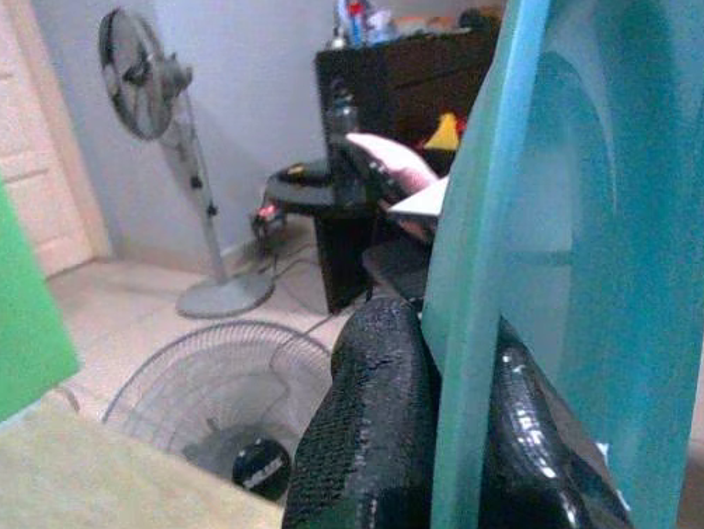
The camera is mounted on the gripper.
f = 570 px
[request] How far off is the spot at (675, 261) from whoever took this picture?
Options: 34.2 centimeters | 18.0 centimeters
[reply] 18.0 centimeters
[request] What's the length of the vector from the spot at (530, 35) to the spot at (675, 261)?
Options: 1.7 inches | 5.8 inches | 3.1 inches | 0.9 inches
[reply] 5.8 inches
